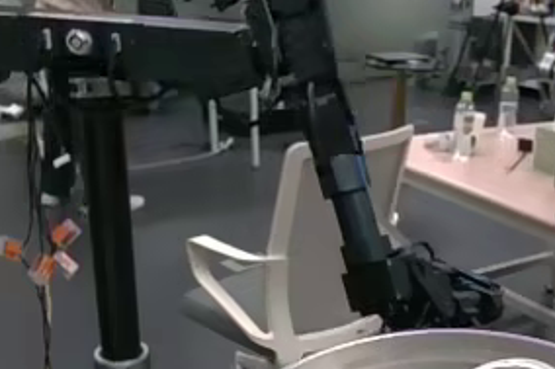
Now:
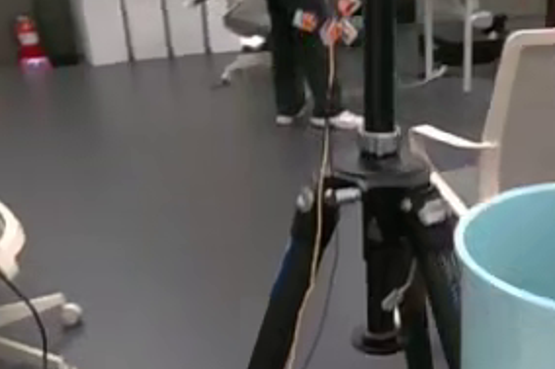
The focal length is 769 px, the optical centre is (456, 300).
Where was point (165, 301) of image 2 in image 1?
out of view
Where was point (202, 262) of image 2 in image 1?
out of view
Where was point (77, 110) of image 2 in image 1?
out of view
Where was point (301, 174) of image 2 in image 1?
hidden
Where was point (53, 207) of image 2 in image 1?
out of view
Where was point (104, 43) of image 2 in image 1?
out of view
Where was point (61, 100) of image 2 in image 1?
out of view
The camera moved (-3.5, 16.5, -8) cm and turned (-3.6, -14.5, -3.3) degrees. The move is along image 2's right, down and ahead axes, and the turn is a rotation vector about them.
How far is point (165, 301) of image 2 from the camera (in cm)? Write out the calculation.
In image 1: out of view, so can't triangulate
Estimated depth ≈ 255.2 cm
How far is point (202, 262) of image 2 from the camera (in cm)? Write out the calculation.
In image 1: out of view, so can't triangulate
Estimated depth ≈ 281.5 cm
